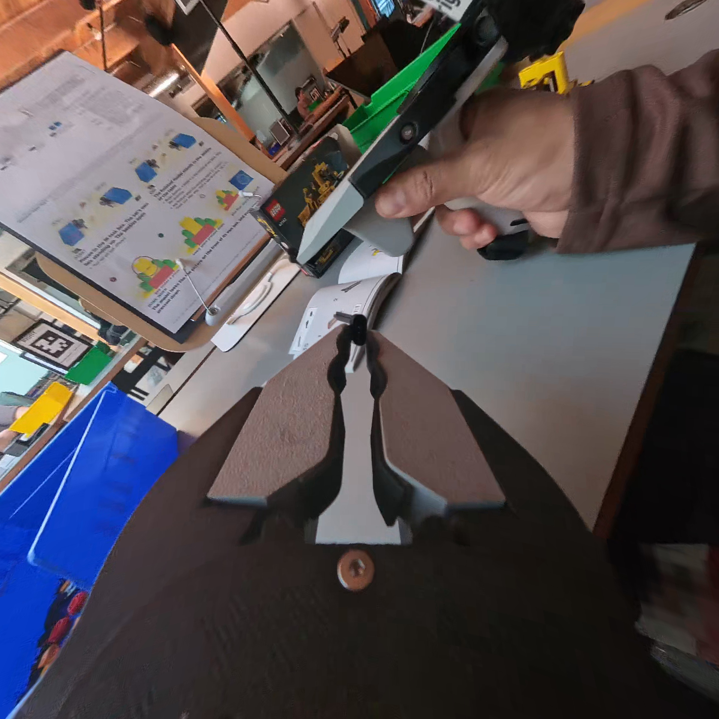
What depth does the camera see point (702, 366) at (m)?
It's about 0.179 m away.
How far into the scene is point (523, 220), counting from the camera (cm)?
About 19.8 cm from the camera.
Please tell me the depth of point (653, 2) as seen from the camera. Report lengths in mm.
Approximately 340 mm.
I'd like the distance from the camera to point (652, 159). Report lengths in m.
It's 0.135 m away.
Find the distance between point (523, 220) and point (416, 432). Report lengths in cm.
The distance is about 18.7 cm.
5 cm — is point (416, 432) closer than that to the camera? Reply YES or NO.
NO
